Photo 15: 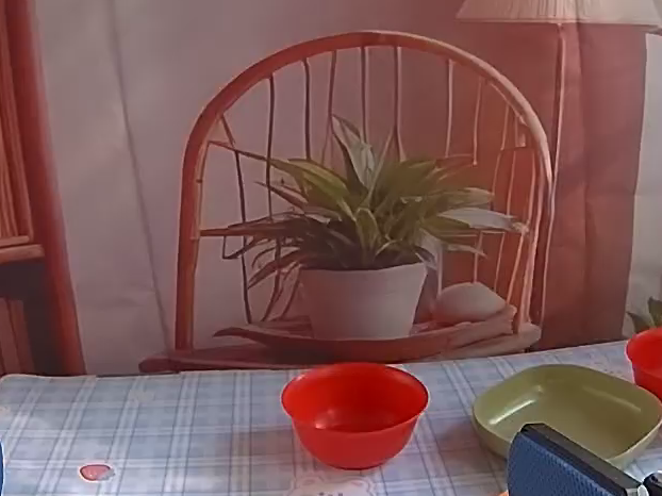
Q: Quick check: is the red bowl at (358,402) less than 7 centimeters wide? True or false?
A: false
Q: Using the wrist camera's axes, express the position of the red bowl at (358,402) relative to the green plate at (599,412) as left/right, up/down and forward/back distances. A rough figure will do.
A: left: 21 centimeters, up: 1 centimeter and forward: 4 centimeters
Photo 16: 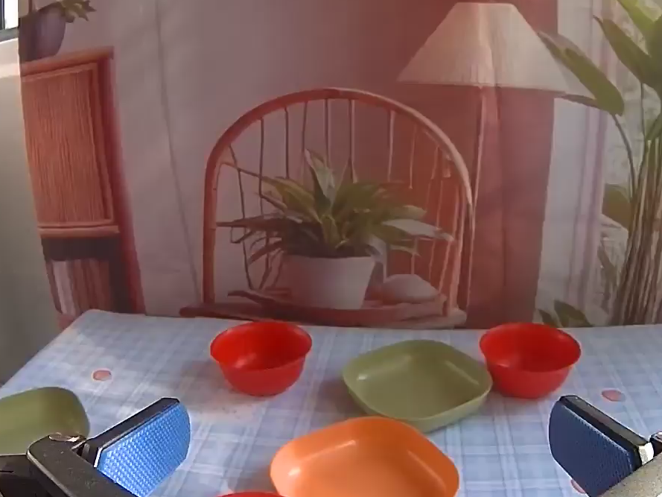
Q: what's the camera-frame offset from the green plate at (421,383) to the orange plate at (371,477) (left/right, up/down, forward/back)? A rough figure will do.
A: left: 6 centimeters, down: 6 centimeters and back: 15 centimeters
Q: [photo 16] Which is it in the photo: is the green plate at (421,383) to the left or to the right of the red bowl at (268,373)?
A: right
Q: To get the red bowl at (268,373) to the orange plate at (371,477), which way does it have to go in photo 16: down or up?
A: down
